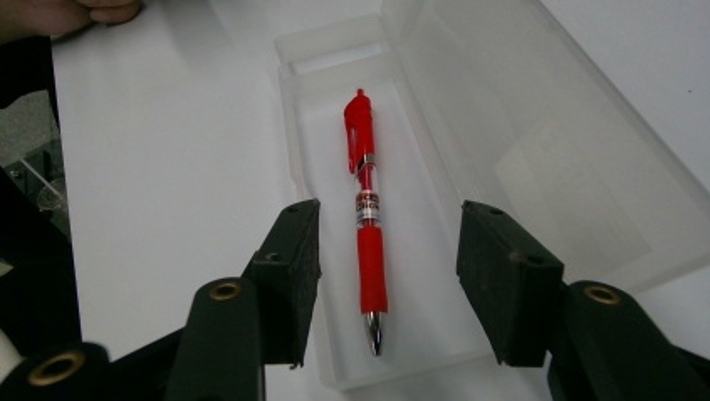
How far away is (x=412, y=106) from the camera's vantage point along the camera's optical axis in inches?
8.61

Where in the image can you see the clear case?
(536, 168)

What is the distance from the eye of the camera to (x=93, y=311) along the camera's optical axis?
0.585ft

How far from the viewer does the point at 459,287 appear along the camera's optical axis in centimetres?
16.0

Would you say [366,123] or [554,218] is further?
[366,123]

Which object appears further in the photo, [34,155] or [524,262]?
[34,155]

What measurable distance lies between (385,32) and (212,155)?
147 millimetres

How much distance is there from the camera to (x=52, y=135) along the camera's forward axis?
1343mm

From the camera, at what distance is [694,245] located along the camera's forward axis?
8.1 cm

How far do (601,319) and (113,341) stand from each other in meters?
0.194

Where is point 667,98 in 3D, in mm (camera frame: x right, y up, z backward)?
(170, 56, -197)

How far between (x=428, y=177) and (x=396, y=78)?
0.079m

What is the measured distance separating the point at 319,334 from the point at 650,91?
219 millimetres

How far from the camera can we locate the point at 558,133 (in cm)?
11.9

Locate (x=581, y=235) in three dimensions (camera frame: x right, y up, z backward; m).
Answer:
(0.067, -0.011, -0.108)

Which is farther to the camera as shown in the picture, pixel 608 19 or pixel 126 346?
pixel 608 19

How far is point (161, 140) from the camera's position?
0.235m

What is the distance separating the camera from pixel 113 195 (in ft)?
0.709
